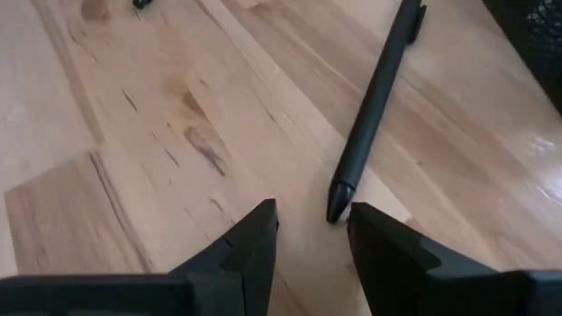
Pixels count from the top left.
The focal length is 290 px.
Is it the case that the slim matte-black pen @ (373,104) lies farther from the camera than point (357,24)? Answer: no
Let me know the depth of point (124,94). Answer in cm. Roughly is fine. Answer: It's about 13 cm away.
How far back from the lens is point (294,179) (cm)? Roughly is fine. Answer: Looks like 10 cm.
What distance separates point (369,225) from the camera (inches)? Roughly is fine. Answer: Approximately 3 in.
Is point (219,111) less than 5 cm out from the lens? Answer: no
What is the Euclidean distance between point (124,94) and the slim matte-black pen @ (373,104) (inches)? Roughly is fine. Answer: It's about 4 in.
